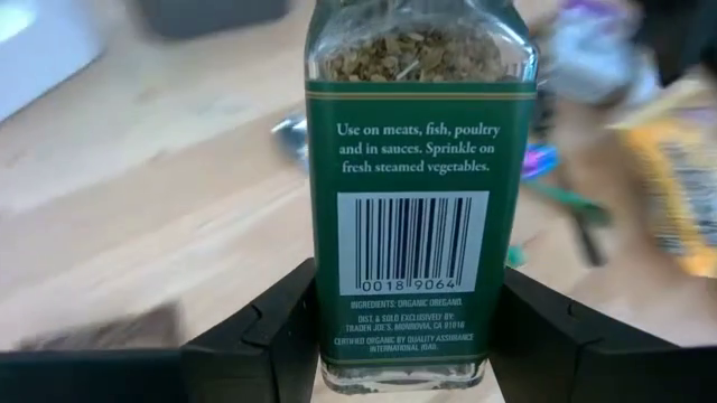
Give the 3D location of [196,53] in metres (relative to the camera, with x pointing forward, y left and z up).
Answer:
(0.288, 0.132, 0.122)

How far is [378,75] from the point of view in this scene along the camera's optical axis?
0.202ft

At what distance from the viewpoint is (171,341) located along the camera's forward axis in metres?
0.220

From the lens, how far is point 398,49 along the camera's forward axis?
0.199 ft

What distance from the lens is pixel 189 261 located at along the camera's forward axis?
238 millimetres

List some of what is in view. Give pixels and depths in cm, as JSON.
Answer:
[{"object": "oregano jar", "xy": [413, 191], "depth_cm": 6.9}]

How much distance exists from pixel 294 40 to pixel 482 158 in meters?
0.288

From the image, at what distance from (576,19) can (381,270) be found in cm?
36.4

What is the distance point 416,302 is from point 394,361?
0.66 inches

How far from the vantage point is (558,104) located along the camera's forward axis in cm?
34.3

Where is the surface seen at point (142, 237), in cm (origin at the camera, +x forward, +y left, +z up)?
(23.7, 14.4, -2.2)

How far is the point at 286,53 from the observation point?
305 millimetres

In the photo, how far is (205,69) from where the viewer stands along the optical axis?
0.936 ft

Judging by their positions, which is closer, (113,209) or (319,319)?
(319,319)

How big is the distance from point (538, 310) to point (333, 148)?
0.050 m

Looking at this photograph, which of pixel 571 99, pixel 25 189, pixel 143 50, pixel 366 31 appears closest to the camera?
pixel 366 31

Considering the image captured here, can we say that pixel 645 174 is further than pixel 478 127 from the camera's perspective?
Yes

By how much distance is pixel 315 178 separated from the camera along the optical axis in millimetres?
69
